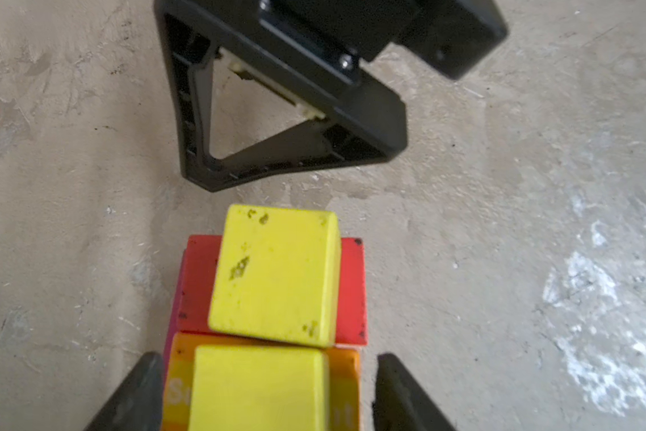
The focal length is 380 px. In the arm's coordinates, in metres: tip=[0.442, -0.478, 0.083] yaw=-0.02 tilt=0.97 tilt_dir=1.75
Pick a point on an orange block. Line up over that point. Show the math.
Orange block: pixel (343, 359)
Spot straight below the gripper: (264, 380)
Gap right in the image ≈ 0.018 m
Gap up in the image ≈ 0.005 m
Image right, in the arm's axes = (cos(yaw), sin(yaw)) = (cos(-0.02), sin(-0.02)) = (1.000, -0.020)
Image up, in the arm's axes = (-sin(yaw), cos(yaw)) = (0.020, 1.000)
Move = gap right * image right + gap up * image up = 0.018 * (1.000, -0.020) + 0.005 * (0.020, 1.000) = (0.018, 0.005) m
Goal = tip + move = (0.442, -0.478) + (0.018, 0.005) = (0.460, -0.473) m
Distance to move = sqrt(0.018^2 + 0.005^2) = 0.019 m
Lined up to begin with (within 0.02 m)? 0.019 < 0.02, so yes
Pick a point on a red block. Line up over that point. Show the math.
Red block: pixel (355, 314)
Spot straight below the gripper: (264, 380)
Gap right in the image ≈ 0.023 m
Gap up in the image ≈ 0.016 m
Image right, in the arm's axes = (cos(yaw), sin(yaw)) = (cos(-0.02), sin(-0.02)) = (1.000, -0.020)
Image up, in the arm's axes = (-sin(yaw), cos(yaw)) = (0.020, 1.000)
Move = gap right * image right + gap up * image up = 0.023 * (1.000, -0.020) + 0.016 * (0.020, 1.000) = (0.023, 0.016) m
Goal = tip + move = (0.442, -0.478) + (0.023, 0.016) = (0.465, -0.462) m
Distance to move = sqrt(0.023^2 + 0.016^2) = 0.028 m
Lined up to begin with (within 0.02 m)? 0.028 >= 0.02, so no
